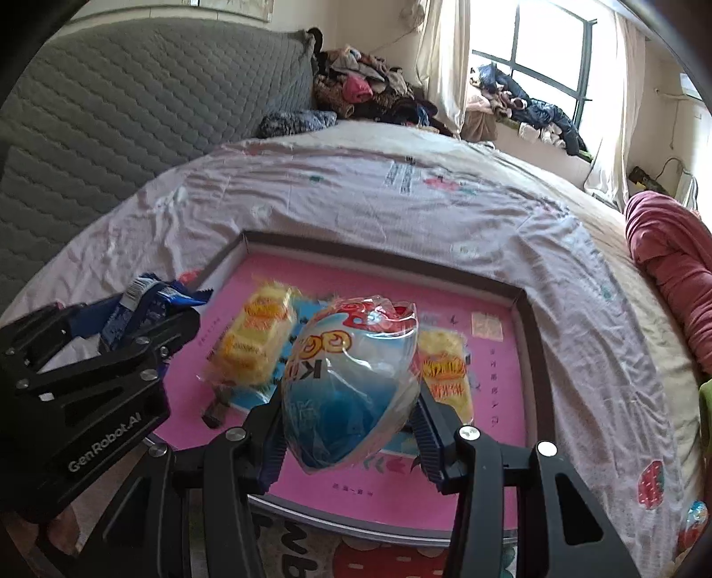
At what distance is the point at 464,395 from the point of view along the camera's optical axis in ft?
0.520

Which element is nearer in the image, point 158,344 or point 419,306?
point 158,344

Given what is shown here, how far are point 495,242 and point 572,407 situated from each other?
23.4cm

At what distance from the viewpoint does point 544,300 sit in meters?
0.258

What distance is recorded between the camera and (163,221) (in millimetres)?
332

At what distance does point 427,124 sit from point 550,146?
130.6cm

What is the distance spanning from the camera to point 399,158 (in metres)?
0.570

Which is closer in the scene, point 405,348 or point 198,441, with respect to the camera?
point 405,348

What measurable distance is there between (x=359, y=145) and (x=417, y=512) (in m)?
0.878

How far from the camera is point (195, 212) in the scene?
348 mm

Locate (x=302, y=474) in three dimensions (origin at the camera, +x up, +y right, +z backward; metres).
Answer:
(-0.100, -0.031, -0.143)

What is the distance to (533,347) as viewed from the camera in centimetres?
19.5

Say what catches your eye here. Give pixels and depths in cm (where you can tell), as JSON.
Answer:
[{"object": "pink garment", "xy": [672, 262]}, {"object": "box", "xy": [530, 329], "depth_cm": 20.8}, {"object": "egg-shaped treat", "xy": [352, 383], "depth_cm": 7.4}]

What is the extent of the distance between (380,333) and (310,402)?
0.098ft

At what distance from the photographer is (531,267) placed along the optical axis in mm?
294

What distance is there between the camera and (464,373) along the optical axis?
168 mm

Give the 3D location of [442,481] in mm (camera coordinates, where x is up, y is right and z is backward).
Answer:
(-48, 25, -64)

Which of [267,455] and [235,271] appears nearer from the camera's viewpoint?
[267,455]
